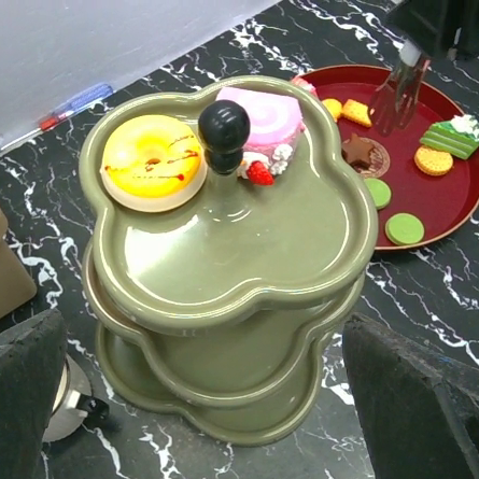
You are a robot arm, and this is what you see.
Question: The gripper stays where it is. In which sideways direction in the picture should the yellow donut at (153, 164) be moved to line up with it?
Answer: right

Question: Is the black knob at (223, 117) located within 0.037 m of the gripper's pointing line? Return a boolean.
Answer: true

